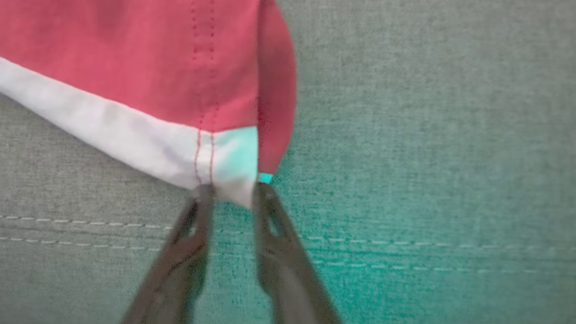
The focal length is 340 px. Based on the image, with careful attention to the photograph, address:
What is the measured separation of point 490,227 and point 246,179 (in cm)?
8.1

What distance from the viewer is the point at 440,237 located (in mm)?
124

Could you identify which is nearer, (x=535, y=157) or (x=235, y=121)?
(x=235, y=121)

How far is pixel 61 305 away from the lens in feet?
0.404

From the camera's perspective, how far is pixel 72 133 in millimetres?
114

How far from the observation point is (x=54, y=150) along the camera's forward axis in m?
0.116

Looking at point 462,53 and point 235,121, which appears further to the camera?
point 462,53

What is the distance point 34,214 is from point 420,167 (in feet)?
0.451

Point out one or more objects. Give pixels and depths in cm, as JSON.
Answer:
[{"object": "garment", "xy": [93, 10], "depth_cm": 10.8}]

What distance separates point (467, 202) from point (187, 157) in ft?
0.297

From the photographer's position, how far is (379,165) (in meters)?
0.123

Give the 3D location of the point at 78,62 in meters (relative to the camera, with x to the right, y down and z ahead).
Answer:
(-0.075, -0.036, 0.112)

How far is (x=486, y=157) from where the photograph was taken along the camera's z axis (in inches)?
4.92

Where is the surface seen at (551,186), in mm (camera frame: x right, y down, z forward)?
(82, 7, 125)

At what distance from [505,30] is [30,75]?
17.4 centimetres

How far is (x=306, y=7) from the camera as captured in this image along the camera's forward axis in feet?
0.438

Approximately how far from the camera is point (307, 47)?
13.0 centimetres
